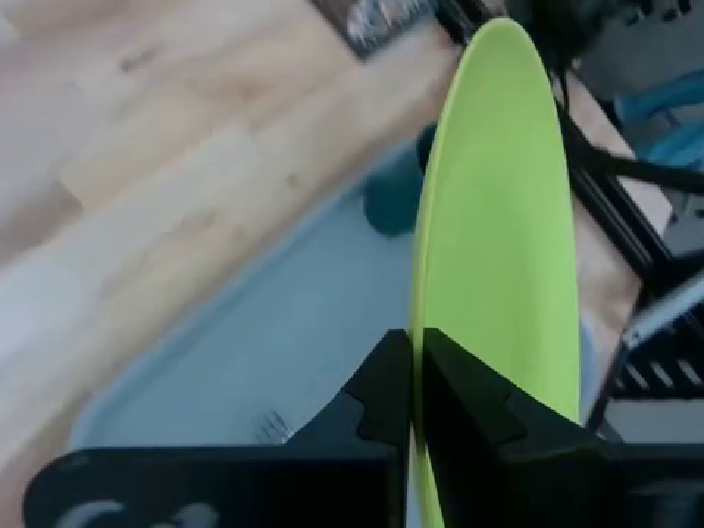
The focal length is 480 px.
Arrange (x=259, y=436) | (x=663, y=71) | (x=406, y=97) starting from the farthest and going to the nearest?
1. (x=663, y=71)
2. (x=406, y=97)
3. (x=259, y=436)

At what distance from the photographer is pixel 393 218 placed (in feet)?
1.446

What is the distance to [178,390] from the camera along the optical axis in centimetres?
34.7

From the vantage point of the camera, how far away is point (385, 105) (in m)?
0.516

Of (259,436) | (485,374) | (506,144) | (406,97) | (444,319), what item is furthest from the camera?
(406,97)

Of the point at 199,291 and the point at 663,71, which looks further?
the point at 663,71

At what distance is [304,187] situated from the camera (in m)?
0.442

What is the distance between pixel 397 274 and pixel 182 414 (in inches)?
8.90

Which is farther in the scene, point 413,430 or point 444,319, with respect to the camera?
point 444,319

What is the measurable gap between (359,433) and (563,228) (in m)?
0.167

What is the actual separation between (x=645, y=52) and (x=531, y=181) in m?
3.005

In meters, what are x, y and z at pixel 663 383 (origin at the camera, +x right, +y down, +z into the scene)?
(0.508, 0.194, 0.750)

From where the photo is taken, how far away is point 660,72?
97.90 inches

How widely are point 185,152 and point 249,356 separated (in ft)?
0.576

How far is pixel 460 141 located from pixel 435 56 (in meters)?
0.483

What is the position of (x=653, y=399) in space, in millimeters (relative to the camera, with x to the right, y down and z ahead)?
(509, 229, 778)

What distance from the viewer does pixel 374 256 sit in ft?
1.492

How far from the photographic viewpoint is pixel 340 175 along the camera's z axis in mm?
464

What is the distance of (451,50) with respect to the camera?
593mm

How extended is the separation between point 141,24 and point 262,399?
32.9 cm

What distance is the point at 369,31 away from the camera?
1.732 ft

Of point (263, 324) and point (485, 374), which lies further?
point (263, 324)

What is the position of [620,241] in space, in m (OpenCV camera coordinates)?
(0.374, -0.031, 0.646)
